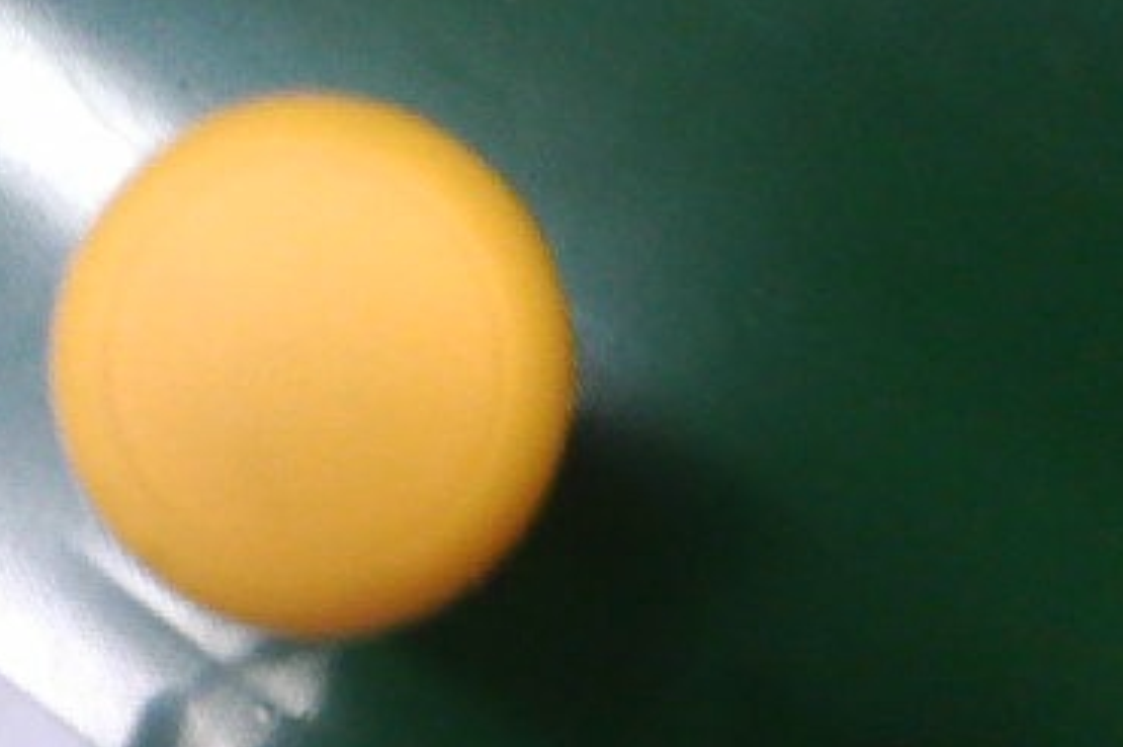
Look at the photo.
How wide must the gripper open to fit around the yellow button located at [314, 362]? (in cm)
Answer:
3.5
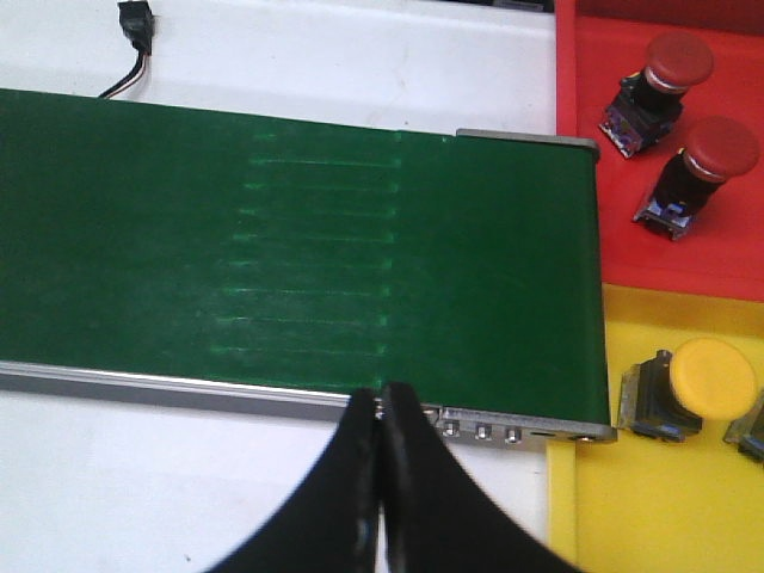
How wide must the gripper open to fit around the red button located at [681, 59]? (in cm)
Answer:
3.6
